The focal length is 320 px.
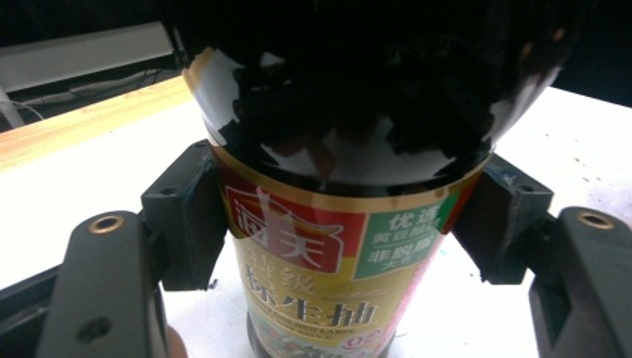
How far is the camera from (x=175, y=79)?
401 millimetres

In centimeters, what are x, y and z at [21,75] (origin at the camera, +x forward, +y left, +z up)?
(118.6, 108.7, 38.4)

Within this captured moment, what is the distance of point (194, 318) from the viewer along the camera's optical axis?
0.537 ft

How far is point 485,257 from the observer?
86 millimetres

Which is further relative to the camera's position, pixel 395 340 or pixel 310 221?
pixel 395 340

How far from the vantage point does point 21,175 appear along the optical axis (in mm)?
235

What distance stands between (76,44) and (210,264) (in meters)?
1.64

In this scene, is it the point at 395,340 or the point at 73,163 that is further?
the point at 73,163

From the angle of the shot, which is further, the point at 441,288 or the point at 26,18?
the point at 26,18

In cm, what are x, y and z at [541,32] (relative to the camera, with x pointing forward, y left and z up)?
(4.6, -3.2, 2.1)

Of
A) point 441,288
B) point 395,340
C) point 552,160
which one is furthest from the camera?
point 552,160

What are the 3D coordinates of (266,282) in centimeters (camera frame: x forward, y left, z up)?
(8.8, 1.4, -2.8)

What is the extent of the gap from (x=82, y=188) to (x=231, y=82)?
9.20 inches

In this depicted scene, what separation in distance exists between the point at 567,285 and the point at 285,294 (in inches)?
2.48

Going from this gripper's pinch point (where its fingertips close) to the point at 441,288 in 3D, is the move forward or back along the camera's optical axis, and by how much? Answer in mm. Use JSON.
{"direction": "forward", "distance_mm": 75}

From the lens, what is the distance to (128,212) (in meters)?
0.08

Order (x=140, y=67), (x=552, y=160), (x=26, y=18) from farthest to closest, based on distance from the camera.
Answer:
(x=140, y=67) > (x=26, y=18) > (x=552, y=160)

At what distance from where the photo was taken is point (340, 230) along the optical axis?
0.07 m

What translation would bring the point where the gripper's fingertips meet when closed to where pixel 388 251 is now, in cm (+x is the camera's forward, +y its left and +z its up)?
(-3.4, -1.2, -2.1)

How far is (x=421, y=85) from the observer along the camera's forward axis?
0.156 feet

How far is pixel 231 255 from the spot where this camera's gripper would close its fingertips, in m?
0.11

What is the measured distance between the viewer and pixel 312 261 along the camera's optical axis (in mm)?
75

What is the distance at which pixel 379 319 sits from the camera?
3.73 inches

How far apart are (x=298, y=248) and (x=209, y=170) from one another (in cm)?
3.4

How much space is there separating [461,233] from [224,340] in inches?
4.84

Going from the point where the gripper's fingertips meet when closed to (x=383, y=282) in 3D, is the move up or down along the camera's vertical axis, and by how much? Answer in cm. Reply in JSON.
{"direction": "down", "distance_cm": 3.1}

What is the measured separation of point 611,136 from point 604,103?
77mm
